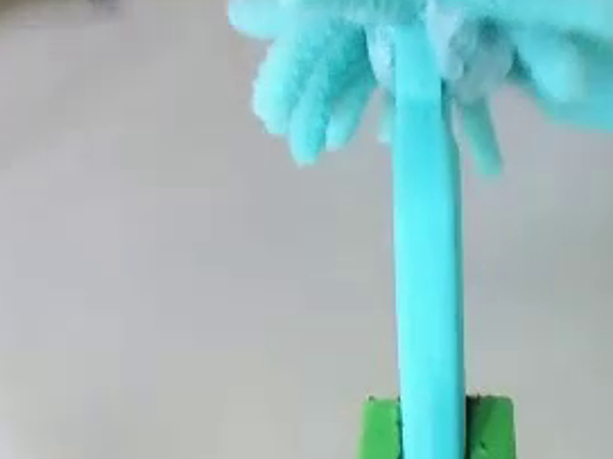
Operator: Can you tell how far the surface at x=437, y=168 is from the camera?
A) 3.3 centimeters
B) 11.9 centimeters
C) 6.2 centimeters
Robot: B
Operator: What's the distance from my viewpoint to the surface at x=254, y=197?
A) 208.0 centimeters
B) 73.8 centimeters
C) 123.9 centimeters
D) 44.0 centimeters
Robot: D
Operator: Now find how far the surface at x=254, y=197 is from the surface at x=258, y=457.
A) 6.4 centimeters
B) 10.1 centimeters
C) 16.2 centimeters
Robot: C
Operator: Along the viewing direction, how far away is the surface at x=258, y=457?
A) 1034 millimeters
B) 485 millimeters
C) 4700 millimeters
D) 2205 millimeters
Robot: B
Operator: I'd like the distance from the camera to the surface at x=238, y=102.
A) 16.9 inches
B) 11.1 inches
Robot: A
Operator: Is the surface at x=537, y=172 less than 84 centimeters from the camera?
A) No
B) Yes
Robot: B
